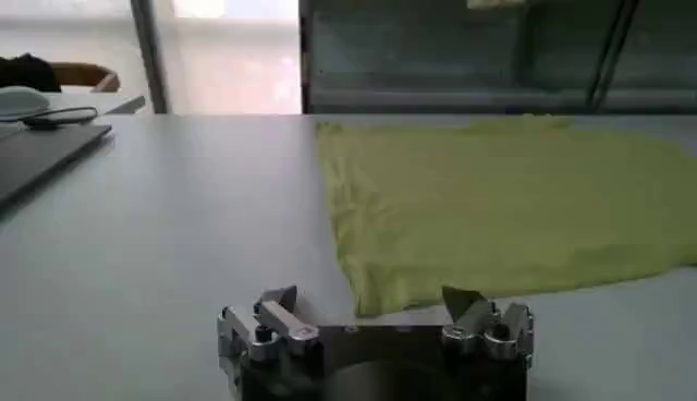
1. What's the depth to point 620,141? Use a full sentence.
In this image, the depth of point 620,141 is roughly 55.9 centimetres.
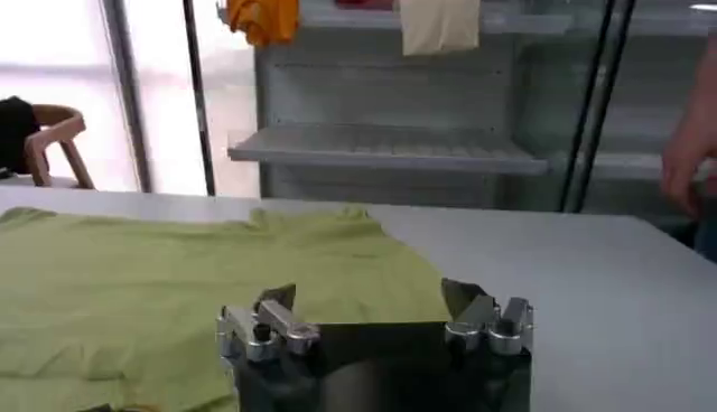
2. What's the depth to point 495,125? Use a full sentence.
In this image, the depth of point 495,125 is roughly 134.9 centimetres.
